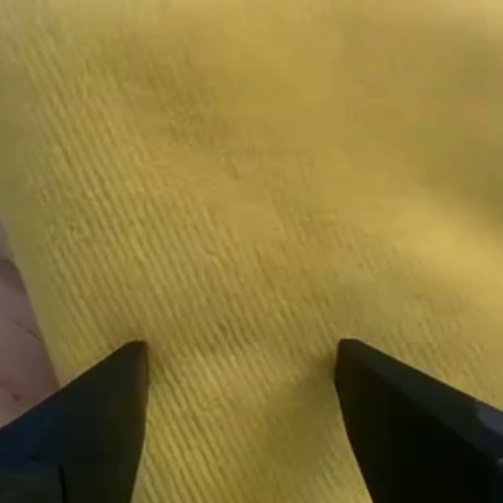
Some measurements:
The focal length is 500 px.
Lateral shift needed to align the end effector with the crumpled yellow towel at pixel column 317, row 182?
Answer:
From here, 1.7 cm right.
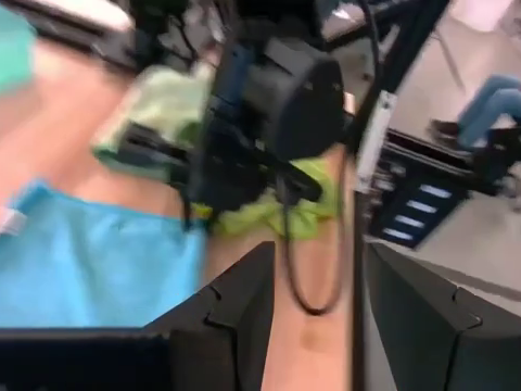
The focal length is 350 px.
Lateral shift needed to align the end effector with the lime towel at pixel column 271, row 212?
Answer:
From here, 3.9 cm left.
